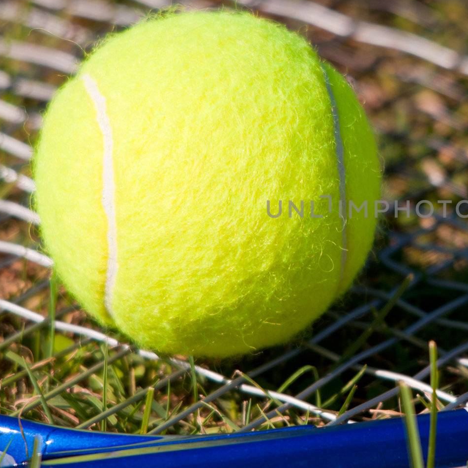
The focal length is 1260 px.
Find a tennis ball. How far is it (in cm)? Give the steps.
Position in the image: (206, 184)
Endpoints: (130, 28), (281, 342)
Apparent size = √((281 − 130)² + (342 − 28)²) = 348 px
True size ≈ 6.7 cm
Distance = focal length × true size ÷ apparent size = 1260 × 6.7 ÷ 348 = 24.3 cm
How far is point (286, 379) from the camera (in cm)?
26.6
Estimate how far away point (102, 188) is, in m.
0.238
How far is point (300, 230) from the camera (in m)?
0.239
